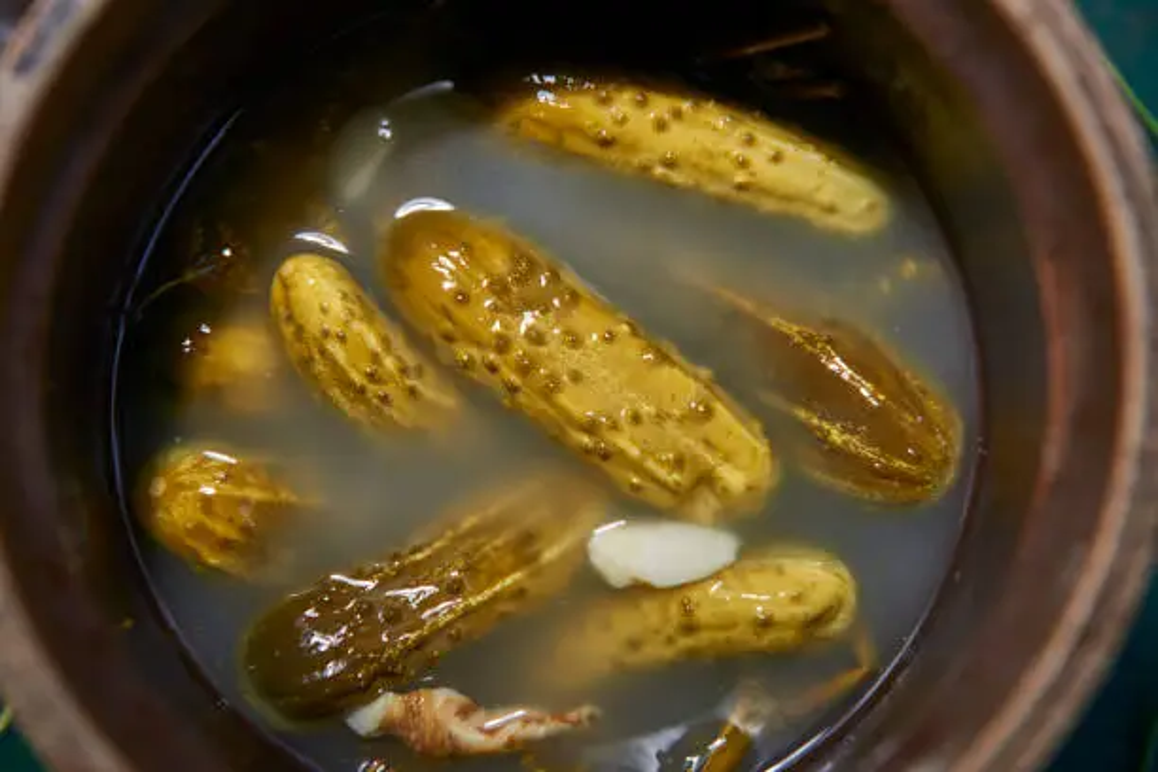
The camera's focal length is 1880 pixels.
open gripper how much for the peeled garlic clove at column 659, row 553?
1.4 centimetres
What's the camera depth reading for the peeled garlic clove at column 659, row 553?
40.2 centimetres
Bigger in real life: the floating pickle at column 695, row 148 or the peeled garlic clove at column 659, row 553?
The floating pickle
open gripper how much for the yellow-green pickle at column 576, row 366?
2.9 centimetres
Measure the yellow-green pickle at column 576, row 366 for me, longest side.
9.8 centimetres
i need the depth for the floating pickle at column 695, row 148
41.1 centimetres
